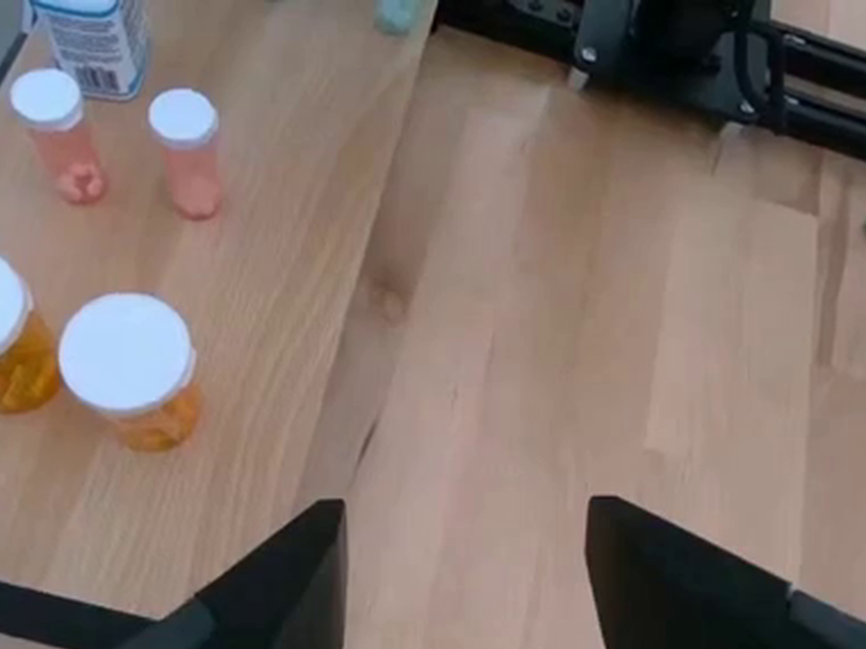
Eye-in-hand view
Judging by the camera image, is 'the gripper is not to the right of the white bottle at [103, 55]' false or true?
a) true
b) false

b

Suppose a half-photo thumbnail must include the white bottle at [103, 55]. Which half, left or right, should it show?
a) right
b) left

b

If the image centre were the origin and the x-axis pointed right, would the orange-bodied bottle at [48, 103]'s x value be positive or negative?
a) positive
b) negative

b

